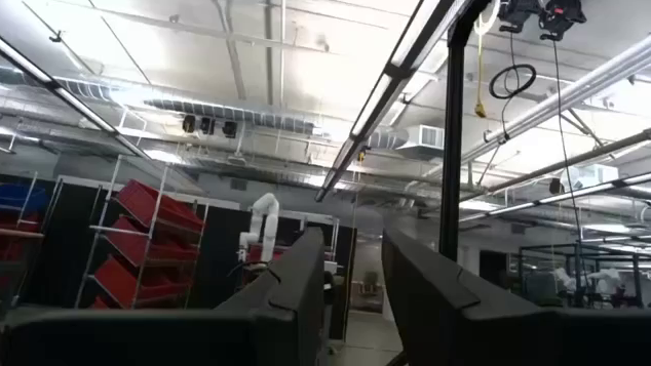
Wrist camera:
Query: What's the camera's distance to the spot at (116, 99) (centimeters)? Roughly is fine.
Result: 336 centimeters.
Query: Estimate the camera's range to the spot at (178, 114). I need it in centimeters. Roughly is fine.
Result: 369 centimeters.
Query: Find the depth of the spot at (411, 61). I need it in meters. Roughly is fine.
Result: 1.91 meters.
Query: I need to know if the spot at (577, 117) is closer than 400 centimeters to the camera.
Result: Yes.
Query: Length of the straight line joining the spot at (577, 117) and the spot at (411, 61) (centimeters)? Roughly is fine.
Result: 196 centimeters.
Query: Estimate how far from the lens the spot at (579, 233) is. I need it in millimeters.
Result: 4355 millimeters.
